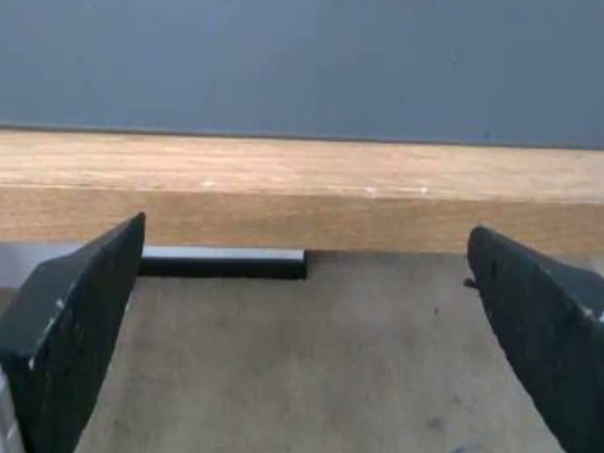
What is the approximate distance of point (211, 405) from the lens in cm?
93.8

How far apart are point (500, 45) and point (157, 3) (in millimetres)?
182

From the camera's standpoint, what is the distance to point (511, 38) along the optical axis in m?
0.235

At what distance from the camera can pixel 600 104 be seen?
0.664ft

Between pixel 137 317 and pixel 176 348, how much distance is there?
131mm

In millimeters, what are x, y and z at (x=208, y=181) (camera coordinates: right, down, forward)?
(-34, -12, 152)

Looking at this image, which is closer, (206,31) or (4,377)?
(4,377)

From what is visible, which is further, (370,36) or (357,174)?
(370,36)

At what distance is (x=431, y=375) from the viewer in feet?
3.388

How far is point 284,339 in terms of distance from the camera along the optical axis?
1.060 meters

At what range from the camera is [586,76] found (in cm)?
21.8

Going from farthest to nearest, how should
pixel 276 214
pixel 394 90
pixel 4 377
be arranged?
pixel 394 90
pixel 276 214
pixel 4 377

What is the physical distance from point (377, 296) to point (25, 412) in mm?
1122

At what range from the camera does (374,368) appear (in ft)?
3.377

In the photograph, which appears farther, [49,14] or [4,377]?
[49,14]

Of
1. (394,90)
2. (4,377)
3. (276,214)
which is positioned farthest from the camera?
(394,90)

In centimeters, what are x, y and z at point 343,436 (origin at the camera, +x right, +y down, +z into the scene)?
(8.7, 34.2, 92.3)

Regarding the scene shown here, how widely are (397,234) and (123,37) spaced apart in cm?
14.8

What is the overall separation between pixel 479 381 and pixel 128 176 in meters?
1.049

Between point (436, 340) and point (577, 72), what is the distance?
3.076 feet

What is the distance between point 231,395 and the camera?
957mm

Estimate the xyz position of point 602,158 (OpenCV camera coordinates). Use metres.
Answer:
(0.120, -0.020, 0.179)

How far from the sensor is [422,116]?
0.610ft
